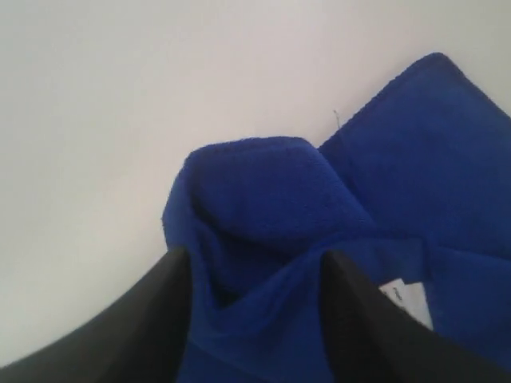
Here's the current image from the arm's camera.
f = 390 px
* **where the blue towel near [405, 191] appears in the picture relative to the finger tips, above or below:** above
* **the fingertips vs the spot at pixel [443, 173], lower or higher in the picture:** lower
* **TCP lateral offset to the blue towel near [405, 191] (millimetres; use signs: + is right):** 87
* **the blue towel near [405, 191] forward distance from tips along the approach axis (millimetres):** 104
